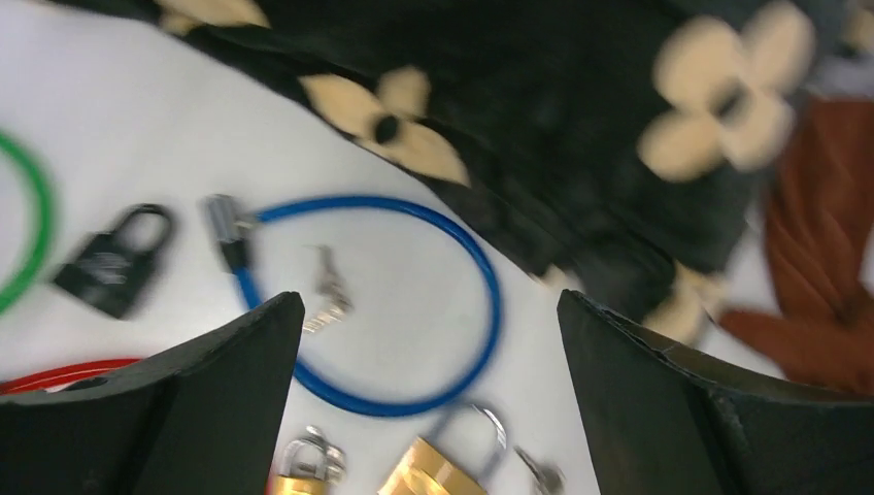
Question: how far away is the brass padlock located at (426,474) from the black lock located at (104,277)
In cm, please. Digits only.
Answer: 27.3

